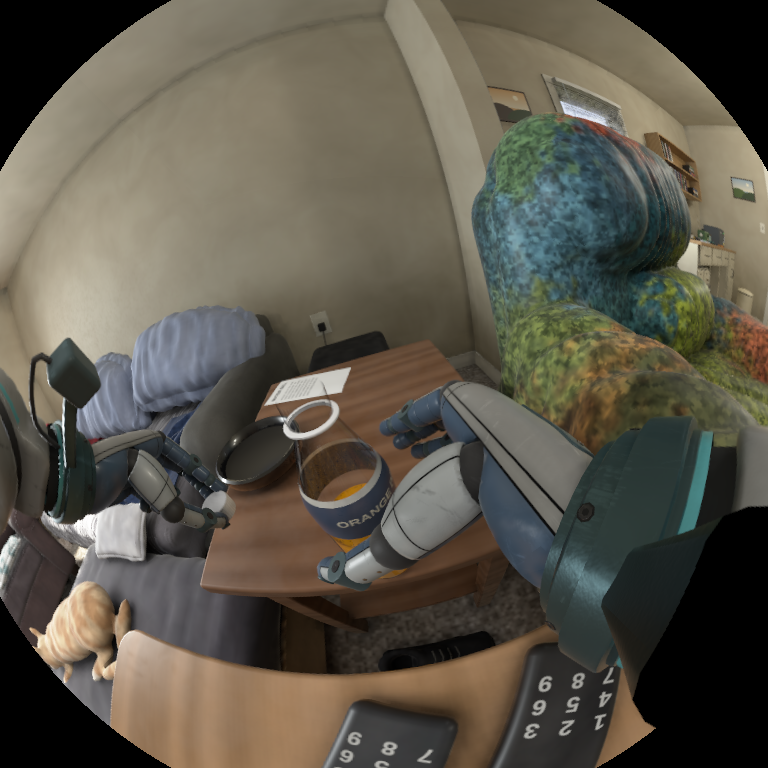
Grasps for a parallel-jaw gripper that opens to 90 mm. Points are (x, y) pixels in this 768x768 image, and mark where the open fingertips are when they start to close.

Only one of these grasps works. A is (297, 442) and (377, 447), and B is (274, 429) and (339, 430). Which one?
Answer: A

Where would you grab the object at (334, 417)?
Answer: [[289, 473], [368, 433]]

